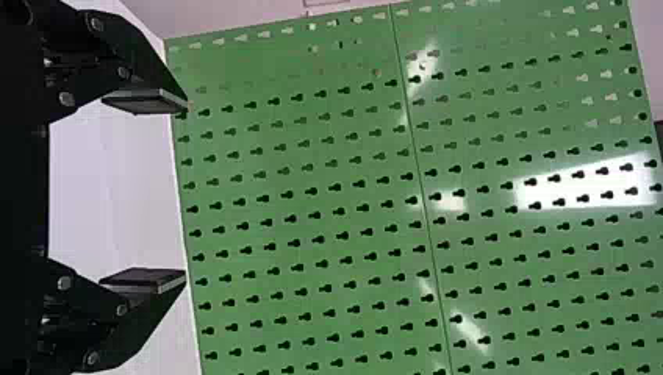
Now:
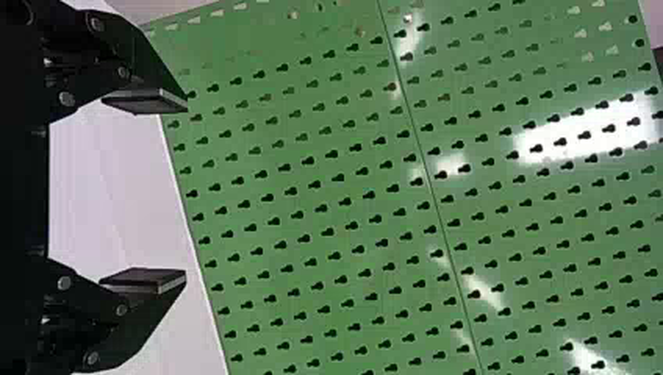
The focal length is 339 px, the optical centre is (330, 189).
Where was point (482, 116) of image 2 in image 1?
[485, 168]
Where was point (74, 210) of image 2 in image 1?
[76, 218]
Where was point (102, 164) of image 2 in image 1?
[110, 174]
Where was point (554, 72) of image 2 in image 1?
[559, 133]
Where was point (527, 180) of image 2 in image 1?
[523, 235]
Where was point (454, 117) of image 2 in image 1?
[458, 166]
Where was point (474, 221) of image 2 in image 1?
[467, 269]
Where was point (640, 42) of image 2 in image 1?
[643, 116]
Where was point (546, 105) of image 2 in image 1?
[549, 164]
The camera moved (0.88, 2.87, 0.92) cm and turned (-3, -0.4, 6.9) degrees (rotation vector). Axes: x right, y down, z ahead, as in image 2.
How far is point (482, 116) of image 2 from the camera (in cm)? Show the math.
Match in image 1: (485, 168)
Lens distortion: small
Corrected for the turn = (485, 168) rotated by (3, 0.4, -6.9) degrees = (484, 131)
Shift in y = 131 − 116 = 15 px
Pixels from centre = 131 − 189 = -58 px
Depth = (focal length × move down − pixels from centre × move ahead) ÷ shift = (339 × 2.87 − (-58) × 0.92) ÷ 15 = (972.93 − (-53.36)) ÷ 15 = 1026.29 ÷ 15 = 68.4 cm
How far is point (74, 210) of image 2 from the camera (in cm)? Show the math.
Match in image 1: (76, 218)
Lens distortion: small
Corrected for the turn = (76, 218) rotated by (3, 0.4, -6.9) degrees = (85, 230)
Shift in y = 230 − 210 = 20 px
Pixels from centre = 230 − 189 = 41 px
Depth = (focal length × move down − pixels from centre × move ahead) ÷ shift = (339 × 2.87 − 41 × 0.92) ÷ 20 = (972.93 − 37.72) ÷ 20 = 935.21 ÷ 20 = 46.8 cm
